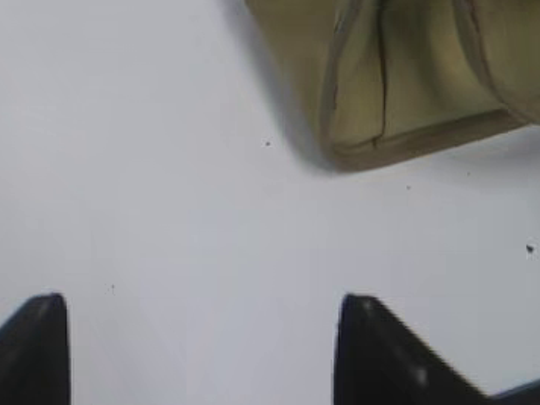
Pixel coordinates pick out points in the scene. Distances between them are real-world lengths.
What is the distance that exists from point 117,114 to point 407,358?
317 mm

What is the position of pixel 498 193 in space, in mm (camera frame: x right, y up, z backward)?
(112, 5, -388)

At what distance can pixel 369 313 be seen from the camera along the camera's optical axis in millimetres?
114

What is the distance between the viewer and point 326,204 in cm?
37.6

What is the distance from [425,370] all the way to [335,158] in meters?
0.29

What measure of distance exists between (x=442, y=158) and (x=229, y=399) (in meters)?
0.17

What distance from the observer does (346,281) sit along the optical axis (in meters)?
0.35

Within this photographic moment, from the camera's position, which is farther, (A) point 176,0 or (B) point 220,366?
(A) point 176,0

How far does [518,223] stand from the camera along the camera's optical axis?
379mm

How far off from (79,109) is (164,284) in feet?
0.37

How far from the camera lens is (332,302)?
348 millimetres

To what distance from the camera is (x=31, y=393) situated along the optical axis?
0.09 m

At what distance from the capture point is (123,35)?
16.65 inches

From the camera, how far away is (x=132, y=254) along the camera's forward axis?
0.35 meters

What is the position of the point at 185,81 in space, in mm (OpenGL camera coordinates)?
(-46, 67, -409)

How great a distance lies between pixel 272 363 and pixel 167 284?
0.194 feet

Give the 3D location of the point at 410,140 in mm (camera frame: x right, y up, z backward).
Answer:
(70, 31, -383)

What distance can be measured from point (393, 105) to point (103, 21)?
0.583ft

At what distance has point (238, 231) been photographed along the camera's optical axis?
1.192 ft
